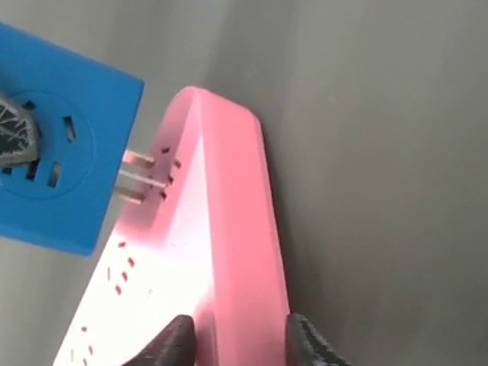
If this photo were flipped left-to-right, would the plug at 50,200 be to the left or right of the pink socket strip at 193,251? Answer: right
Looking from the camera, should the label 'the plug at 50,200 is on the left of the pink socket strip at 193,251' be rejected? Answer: no
